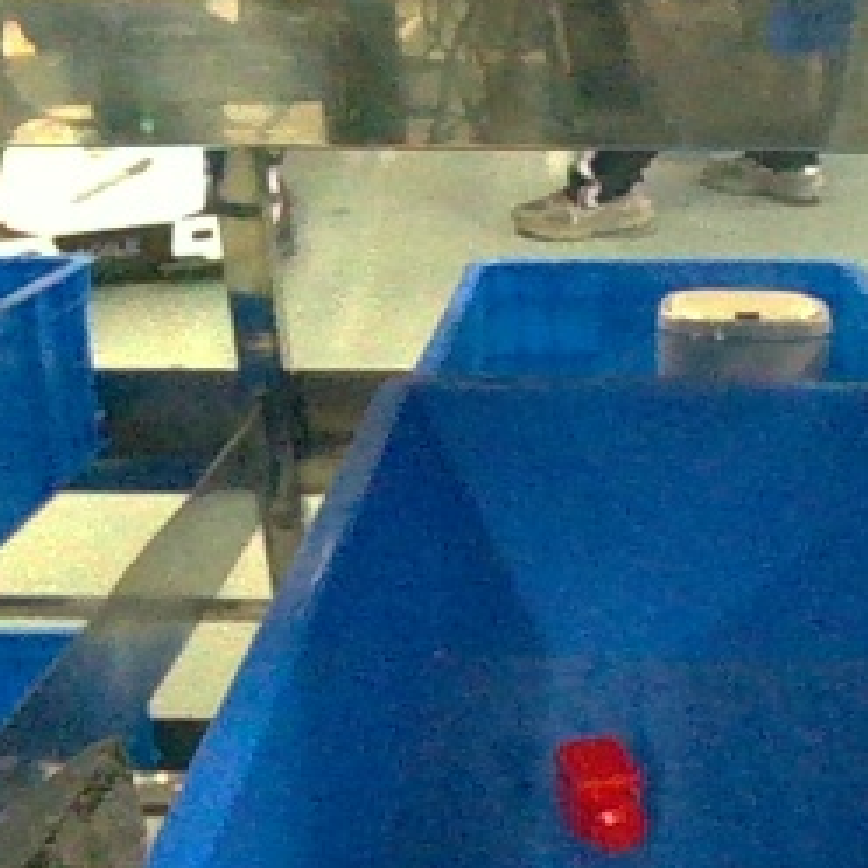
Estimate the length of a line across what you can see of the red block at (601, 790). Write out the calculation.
Real size ≈ 5.6 cm
Opposite edges: (597, 735), (607, 853)
Apparent size = √((607 − 597)² + (853 − 735)²) = 118 px
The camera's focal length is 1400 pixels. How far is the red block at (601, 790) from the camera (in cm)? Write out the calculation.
Distance = focal length × real size / apparent size = 1400 × 5.6 / 118 = 66.4 cm
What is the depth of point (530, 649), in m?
0.82
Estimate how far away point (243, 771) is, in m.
0.42
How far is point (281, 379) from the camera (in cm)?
116.9
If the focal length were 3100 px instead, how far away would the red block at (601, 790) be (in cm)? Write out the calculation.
Distance = focal length × real size / apparent size = 3100 × 5.6 / 118 = 147.1 cm
